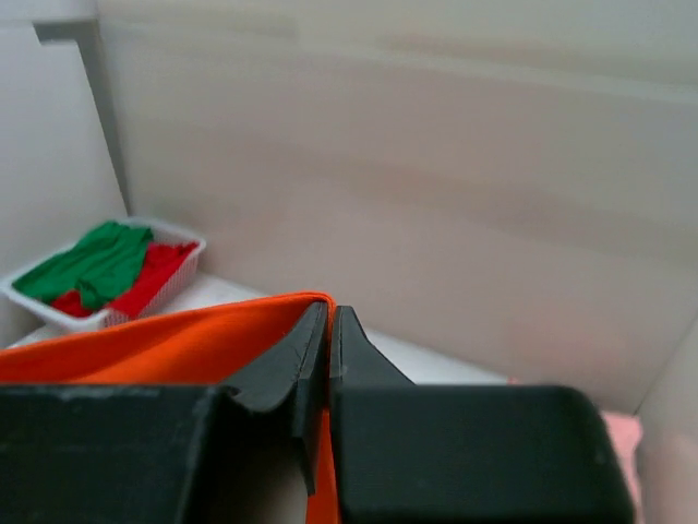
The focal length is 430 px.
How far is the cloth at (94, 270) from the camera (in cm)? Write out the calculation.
Actual span ≈ 27.4 cm
Opposite edges: (46, 302), (150, 233)
Span in pixels = √((150 − 46)² + (302 − 233)²) = 125 px
Depth = focal length × actual span / span in pixels = 430 × 27.4 / 125 = 94.3 cm
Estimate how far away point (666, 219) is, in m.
0.597
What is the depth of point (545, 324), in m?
0.757
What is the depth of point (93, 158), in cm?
96.5
